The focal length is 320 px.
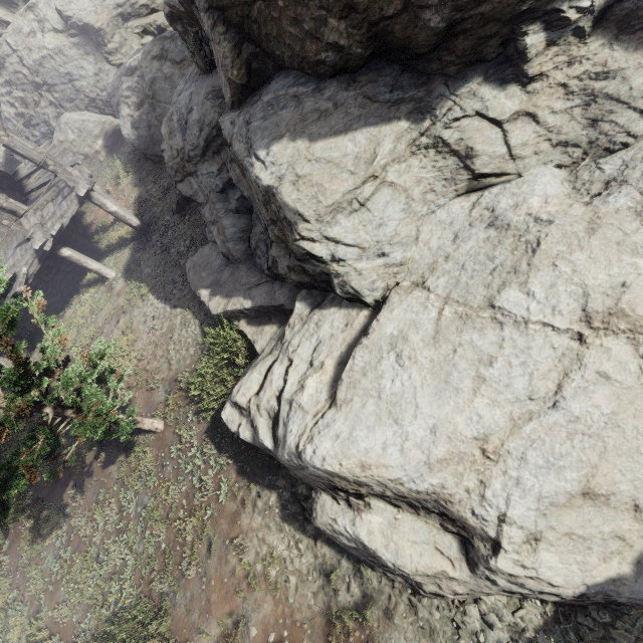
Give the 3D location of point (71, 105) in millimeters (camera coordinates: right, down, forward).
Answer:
(-14209, -12265, 18297)

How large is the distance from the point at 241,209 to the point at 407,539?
7272mm

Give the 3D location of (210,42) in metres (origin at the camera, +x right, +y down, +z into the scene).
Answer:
(-2.22, -5.57, 6.43)

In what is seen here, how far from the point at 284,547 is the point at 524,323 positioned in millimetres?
5292

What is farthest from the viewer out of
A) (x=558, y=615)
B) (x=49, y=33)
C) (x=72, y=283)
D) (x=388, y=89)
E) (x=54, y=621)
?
(x=49, y=33)

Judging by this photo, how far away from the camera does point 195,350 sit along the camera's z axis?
8.72m

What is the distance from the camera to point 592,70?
4066 millimetres

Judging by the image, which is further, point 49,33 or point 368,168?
point 49,33

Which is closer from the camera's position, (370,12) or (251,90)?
(370,12)

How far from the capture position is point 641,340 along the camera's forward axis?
3375 millimetres

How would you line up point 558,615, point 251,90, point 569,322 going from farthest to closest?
point 251,90, point 558,615, point 569,322

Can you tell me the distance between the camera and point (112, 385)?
692 centimetres

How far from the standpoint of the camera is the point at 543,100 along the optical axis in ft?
14.0

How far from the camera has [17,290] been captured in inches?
406

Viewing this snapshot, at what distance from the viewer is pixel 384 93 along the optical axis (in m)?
4.73

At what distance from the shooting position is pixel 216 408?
7.58 meters

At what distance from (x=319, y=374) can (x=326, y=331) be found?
727 millimetres

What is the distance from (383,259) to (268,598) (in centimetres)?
590

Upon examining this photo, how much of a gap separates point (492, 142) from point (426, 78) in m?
1.34

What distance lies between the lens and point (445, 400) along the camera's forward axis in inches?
151

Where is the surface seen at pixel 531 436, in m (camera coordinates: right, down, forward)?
(2.31, 1.26, 3.52)

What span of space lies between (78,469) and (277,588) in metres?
7.05

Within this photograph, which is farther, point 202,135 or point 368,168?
point 202,135
